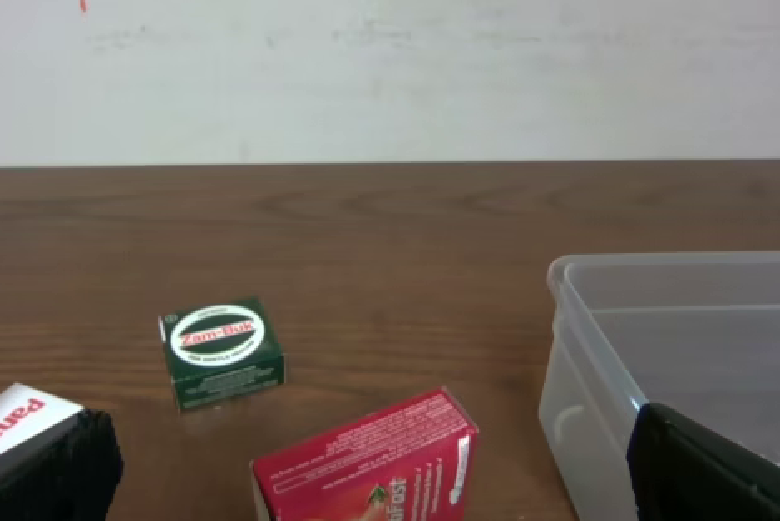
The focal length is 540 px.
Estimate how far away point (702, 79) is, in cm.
60.1
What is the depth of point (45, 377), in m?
0.327
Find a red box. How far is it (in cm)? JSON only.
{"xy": [366, 483], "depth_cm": 19.5}
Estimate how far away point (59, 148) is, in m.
0.585
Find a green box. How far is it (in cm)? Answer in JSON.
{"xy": [218, 337], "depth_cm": 32.4}
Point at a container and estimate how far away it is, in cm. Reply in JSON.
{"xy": [740, 337], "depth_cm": 30.1}
